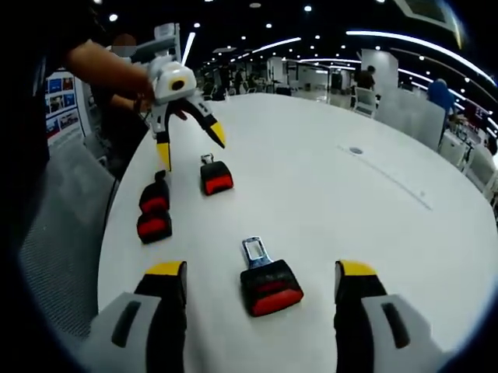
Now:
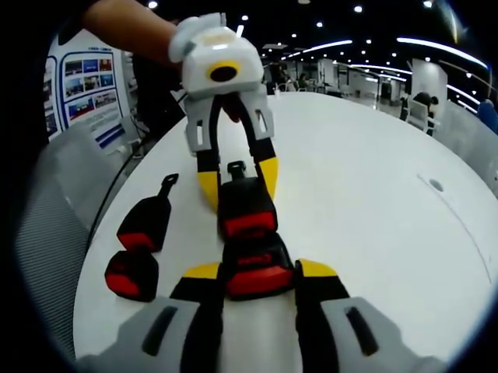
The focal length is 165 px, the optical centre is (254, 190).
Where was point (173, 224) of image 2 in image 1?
[173, 196]
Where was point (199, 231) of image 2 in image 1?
[192, 194]
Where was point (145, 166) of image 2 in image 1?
[133, 171]
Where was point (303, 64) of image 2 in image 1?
[253, 64]
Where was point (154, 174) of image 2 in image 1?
[144, 174]
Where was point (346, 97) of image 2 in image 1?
[295, 92]
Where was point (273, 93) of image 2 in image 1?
[223, 98]
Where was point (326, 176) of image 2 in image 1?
[265, 155]
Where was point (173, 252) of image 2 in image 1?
[178, 208]
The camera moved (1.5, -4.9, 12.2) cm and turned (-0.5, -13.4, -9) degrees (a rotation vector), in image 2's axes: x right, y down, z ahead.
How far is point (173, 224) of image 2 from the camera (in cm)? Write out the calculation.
Match in image 1: (173, 196)
Lens distortion: too large to triangulate
Depth by eye ≈ 16.9 cm
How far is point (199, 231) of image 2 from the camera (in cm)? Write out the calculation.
Match in image 1: (192, 194)
Lens distortion: small
Corrected for the turn = (192, 194) rotated by (0.5, 13.4, 9) degrees = (233, 186)
Shift in y = 186 - 231 = -45 px
Pixels from centre = 186 - 190 = -4 px
Depth = (focal length × move down - pixels from centre × move ahead) / shift = (165 × (-4.9) - (-4) × 12.2) / (-45) = (-808.5 - (-48.8)) / (-45) = -759.7 / (-45) = 16.9 cm
